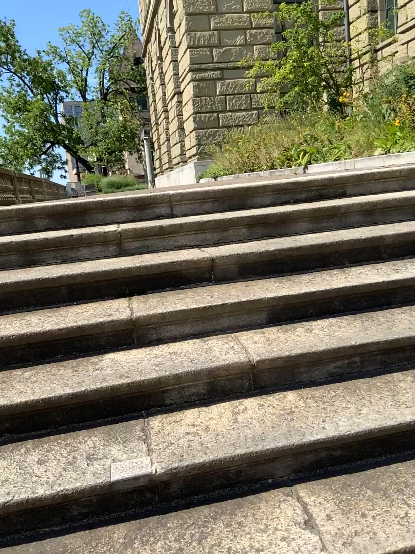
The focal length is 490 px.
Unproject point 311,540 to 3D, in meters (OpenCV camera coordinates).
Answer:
(0.26, 0.67, 1.25)

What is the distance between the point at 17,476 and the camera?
141 cm

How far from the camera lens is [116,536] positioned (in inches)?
52.9

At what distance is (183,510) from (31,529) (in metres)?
0.43

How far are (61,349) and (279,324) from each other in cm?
89

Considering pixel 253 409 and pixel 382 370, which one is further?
pixel 382 370

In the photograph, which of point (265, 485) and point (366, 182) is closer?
point (265, 485)

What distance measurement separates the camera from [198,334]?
2.01 metres

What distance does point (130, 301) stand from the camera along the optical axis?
2069mm

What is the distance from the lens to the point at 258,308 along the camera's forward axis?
2.09 m

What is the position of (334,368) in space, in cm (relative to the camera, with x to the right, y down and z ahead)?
(48, 35, 186)

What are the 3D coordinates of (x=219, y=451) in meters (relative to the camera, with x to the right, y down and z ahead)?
(0.04, 0.51, 1.44)

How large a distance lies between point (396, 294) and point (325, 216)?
2.31ft

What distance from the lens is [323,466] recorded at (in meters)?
1.54

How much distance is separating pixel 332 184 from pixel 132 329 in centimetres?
161

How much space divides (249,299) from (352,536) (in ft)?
3.34

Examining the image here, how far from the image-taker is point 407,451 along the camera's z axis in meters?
1.58

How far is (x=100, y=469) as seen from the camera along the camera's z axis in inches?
56.0

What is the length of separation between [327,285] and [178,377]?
2.71ft

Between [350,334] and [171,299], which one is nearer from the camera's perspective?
[350,334]

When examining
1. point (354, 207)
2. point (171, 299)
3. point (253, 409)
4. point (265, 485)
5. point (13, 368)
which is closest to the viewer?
point (265, 485)

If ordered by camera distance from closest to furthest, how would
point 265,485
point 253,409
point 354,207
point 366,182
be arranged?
point 265,485, point 253,409, point 354,207, point 366,182

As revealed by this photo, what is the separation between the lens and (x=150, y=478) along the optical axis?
142 centimetres
